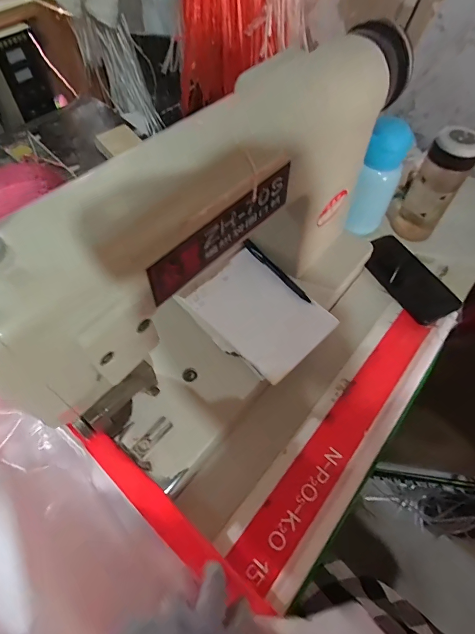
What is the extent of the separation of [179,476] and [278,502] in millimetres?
119

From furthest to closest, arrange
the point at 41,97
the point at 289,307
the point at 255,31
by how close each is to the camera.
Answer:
the point at 41,97, the point at 255,31, the point at 289,307

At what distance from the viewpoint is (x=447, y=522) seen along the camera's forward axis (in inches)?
34.74

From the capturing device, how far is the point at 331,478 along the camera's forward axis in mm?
422

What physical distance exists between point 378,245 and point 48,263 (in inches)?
23.19

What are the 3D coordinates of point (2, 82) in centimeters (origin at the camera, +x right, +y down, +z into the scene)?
(-78.5, -78.2, 122.6)

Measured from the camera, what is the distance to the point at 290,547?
0.38 metres

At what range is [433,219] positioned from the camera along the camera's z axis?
617 mm

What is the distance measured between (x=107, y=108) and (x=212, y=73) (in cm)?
70.5

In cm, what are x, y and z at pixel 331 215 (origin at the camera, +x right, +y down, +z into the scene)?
(12.1, -13.1, 47.3)

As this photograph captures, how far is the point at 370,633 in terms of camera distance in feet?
1.02

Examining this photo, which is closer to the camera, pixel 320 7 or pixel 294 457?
pixel 294 457

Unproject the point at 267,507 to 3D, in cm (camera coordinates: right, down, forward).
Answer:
(3.3, 21.1, 40.8)

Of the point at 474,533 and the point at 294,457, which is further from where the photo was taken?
the point at 474,533

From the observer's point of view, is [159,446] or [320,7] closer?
[159,446]

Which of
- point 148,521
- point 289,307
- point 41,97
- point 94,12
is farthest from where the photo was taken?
point 41,97

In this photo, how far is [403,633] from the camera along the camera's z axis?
1.390 ft

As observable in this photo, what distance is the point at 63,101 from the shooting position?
63.51 inches

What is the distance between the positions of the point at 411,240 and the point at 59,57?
1.64 m

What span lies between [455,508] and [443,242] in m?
0.62

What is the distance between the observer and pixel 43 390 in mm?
236

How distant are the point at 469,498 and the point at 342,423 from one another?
1.863 ft

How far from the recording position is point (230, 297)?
48.3 cm
